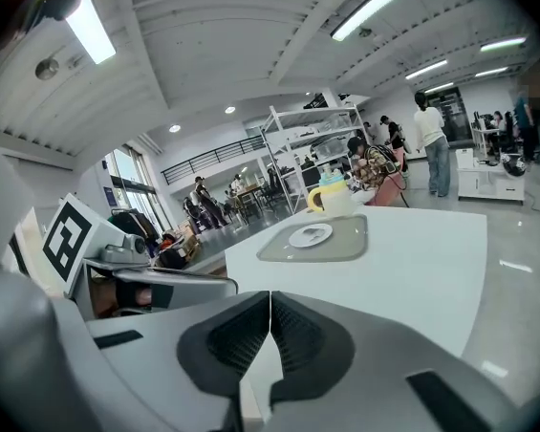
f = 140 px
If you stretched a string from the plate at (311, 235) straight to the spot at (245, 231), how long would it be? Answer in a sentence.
They're about 2.496 m apart.
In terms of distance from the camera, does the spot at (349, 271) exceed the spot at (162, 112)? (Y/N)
N
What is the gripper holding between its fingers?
The gripper isn't holding anything; its fingers are empty.
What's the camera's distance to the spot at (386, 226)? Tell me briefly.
0.335 m, roughly.
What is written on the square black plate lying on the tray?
The plate on the tray is round and white, not square and black.
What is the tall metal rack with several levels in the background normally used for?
It is normally used for storing things on its shelves.
